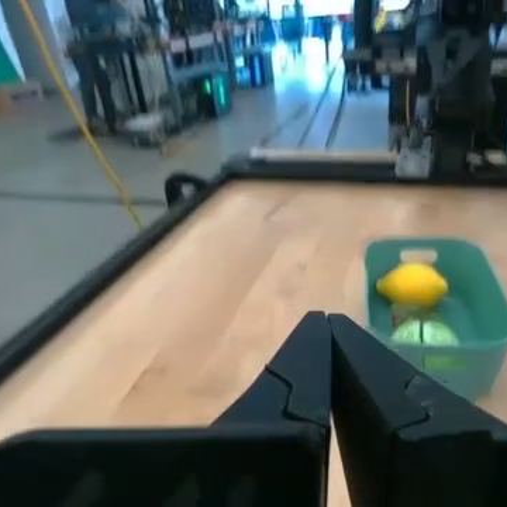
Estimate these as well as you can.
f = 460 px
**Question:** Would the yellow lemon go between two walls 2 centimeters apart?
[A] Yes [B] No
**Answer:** [B]

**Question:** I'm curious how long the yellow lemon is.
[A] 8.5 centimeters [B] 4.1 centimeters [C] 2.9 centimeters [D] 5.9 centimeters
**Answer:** [D]

